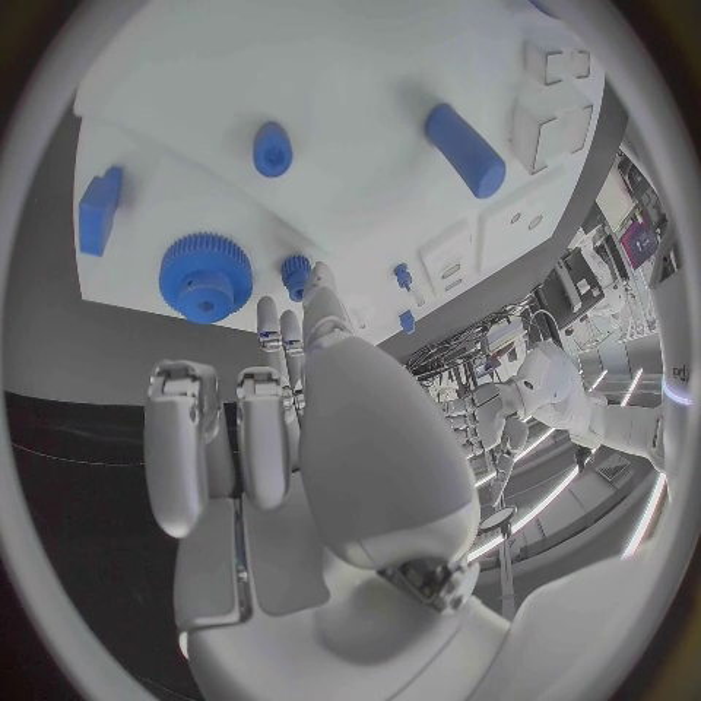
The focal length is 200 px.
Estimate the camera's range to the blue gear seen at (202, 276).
It's 0.090 m away.

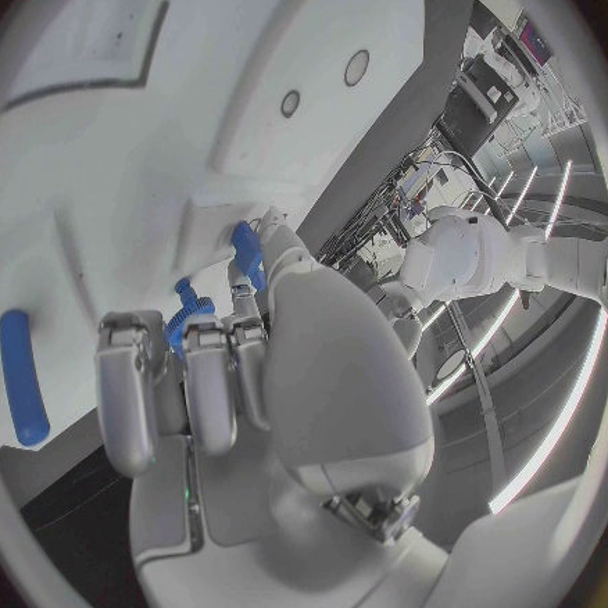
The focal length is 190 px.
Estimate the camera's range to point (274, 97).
It's 0.065 m away.

